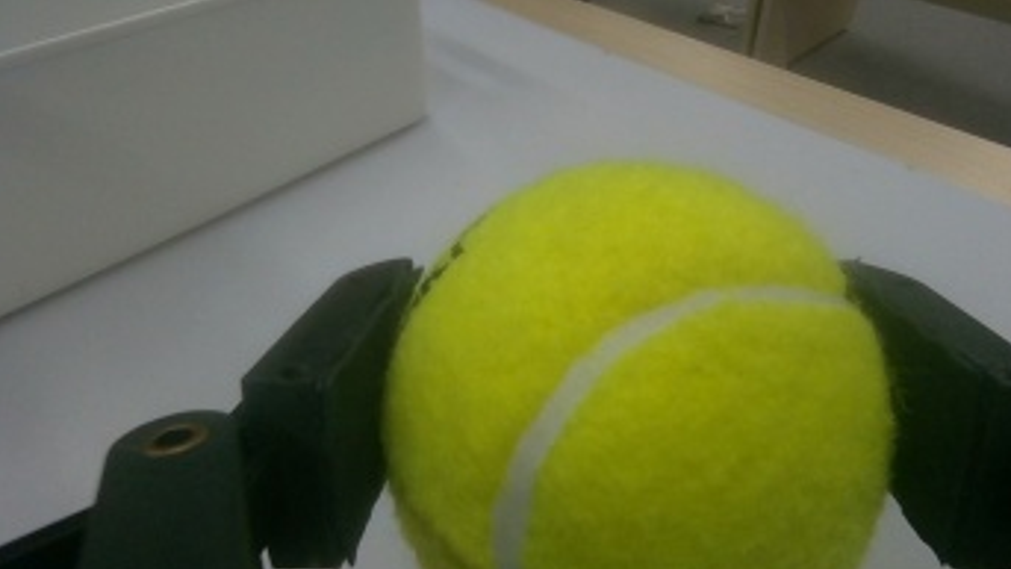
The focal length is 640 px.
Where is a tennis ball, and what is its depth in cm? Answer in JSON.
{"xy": [638, 411], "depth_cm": 6.0}
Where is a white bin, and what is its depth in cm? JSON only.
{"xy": [181, 63], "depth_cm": 24.5}
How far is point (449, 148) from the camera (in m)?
0.336
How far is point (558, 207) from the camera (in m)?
0.071
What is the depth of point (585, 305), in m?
0.063
